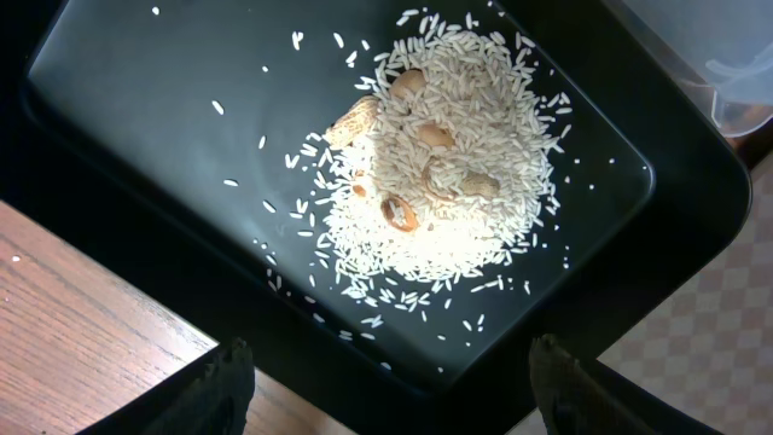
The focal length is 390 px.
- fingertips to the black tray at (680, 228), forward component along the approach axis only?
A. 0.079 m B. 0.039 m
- A
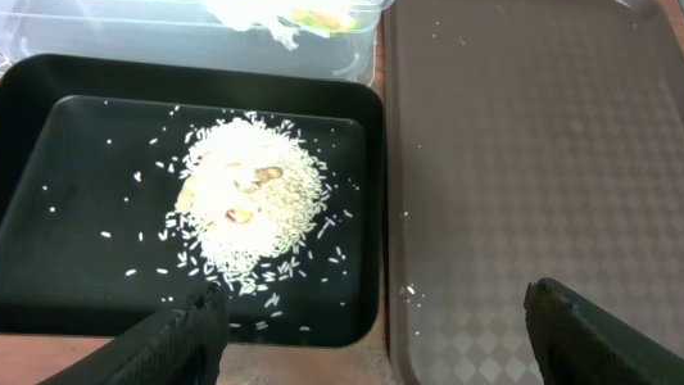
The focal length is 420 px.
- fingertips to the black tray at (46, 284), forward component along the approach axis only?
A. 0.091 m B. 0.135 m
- B
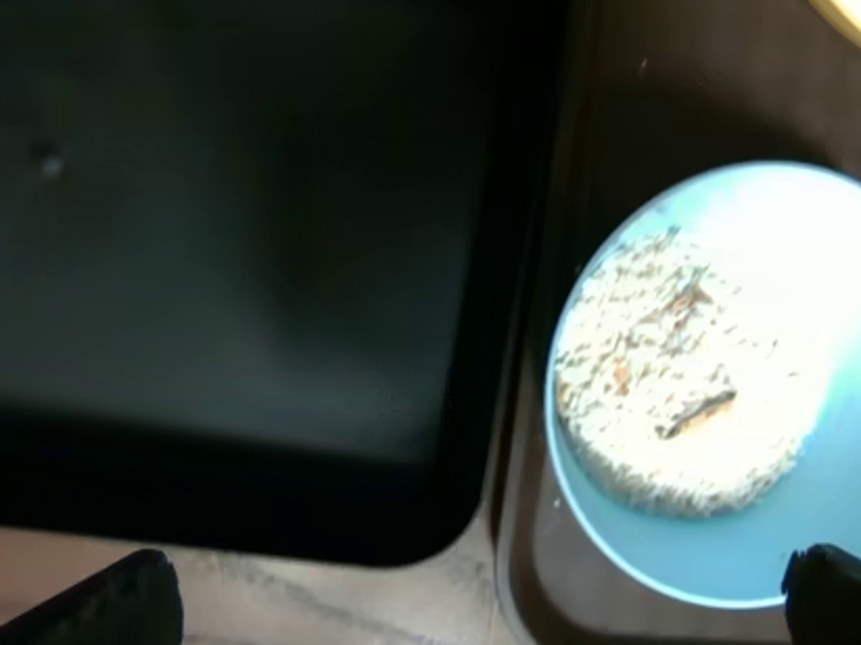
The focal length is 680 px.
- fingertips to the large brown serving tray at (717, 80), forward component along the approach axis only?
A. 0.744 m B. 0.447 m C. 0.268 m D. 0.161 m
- D
